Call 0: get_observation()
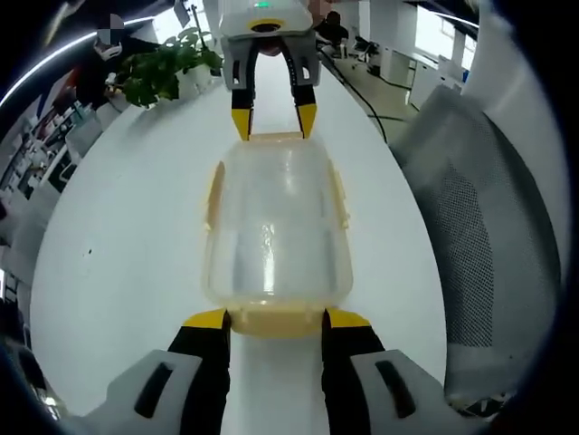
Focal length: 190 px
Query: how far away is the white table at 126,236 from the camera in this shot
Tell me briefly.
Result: I'd estimate 248 millimetres.
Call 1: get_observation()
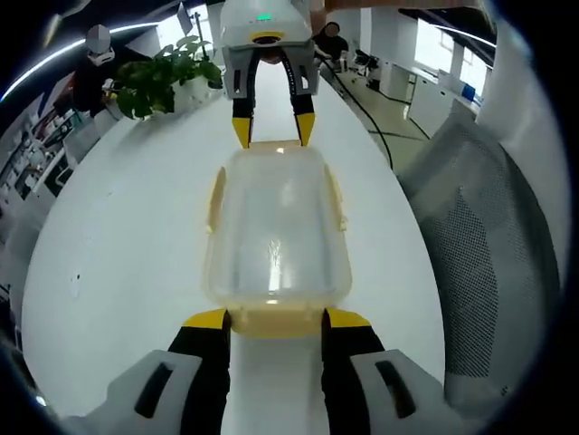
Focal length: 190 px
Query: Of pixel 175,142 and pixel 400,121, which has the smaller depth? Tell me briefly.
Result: Pixel 175,142 is closer.
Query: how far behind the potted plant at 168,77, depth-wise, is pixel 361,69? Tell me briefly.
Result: Looks like 2487 millimetres.
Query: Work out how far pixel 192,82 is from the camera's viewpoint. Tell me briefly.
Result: Roughly 441 millimetres from the viewpoint.
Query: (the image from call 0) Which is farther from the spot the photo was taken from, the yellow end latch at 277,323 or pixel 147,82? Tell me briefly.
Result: I think pixel 147,82.
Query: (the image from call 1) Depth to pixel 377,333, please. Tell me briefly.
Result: Close to 159 millimetres.
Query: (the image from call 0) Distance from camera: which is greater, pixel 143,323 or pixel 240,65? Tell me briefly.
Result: Pixel 143,323 is the more distant one.
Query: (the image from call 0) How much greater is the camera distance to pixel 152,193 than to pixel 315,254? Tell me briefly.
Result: Roughly 98 millimetres.
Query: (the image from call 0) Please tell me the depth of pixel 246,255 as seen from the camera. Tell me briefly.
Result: It's roughly 195 millimetres from the lens.
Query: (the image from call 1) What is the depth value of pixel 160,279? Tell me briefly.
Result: Its depth is about 204 millimetres.
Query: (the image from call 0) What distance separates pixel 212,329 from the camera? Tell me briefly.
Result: I'd estimate 81 millimetres.
